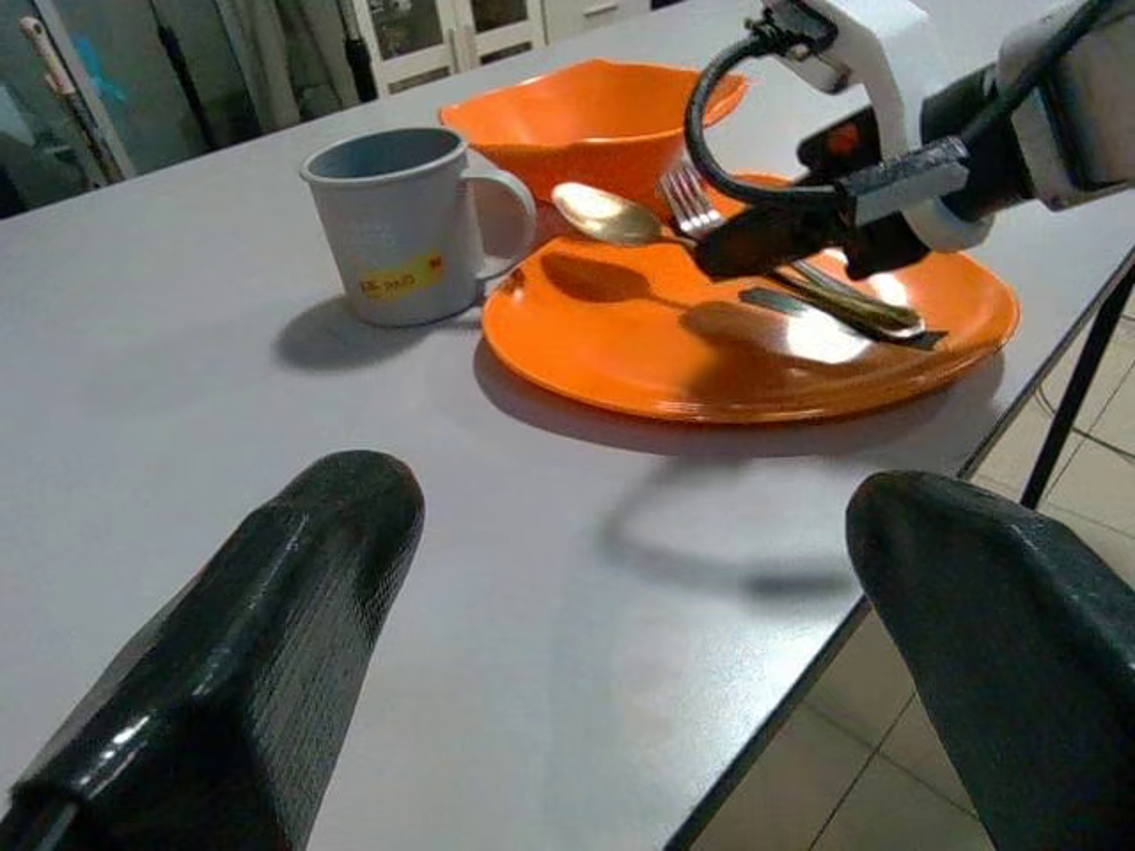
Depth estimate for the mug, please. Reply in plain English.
About 13.6 inches.

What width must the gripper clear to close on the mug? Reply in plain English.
Maybe 3.8 inches.

